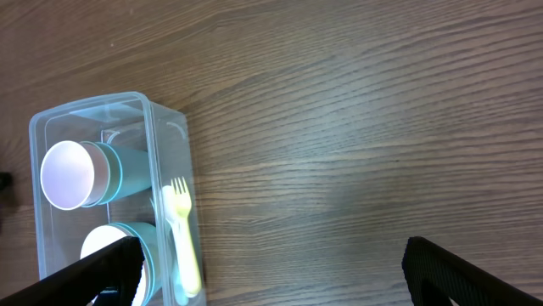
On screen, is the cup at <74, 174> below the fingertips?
No.
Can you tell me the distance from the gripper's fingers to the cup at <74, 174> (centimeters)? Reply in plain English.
Right now, the cup at <74, 174> is 29.2 cm from the gripper tips.
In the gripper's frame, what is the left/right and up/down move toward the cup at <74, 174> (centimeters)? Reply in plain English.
In gripper coordinates, pointing the fingers straight at the cup at <74, 174> calls for a shift of 21.3 cm left and 7.4 cm down.
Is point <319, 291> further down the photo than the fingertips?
Yes.
